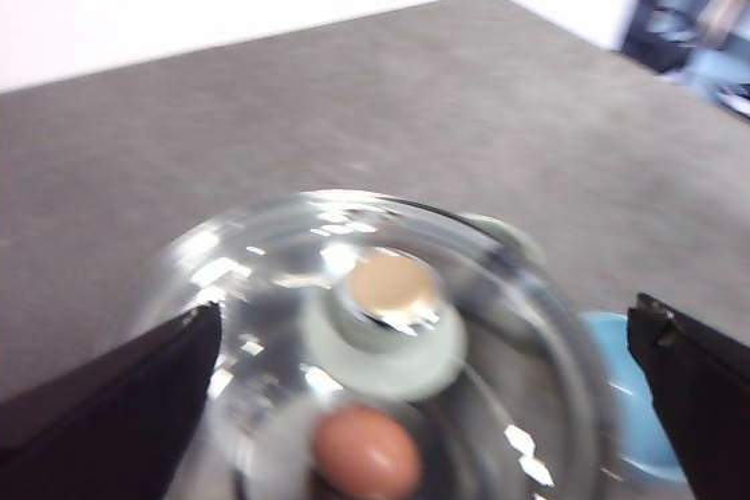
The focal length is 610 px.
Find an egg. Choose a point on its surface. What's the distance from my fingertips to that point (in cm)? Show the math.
Where the fingertips would meet: pixel (427, 316), depth ≈ 13.3 cm
Egg: pixel (368, 456), depth ≈ 31.3 cm
Ahead = object depth - fingertip depth = 31.3 - 13.3 = 18.0 cm
Right of the fingertips ≈ -3.0 cm
Down from the fingertips ≈ 10.8 cm
Straight-line distance = √(ahead² + right² + down²) = √(18.0² + (-3.0)² + 10.8²) = 21.2 cm
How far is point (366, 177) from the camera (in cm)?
63.0
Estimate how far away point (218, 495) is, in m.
0.323
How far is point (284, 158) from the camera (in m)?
0.630
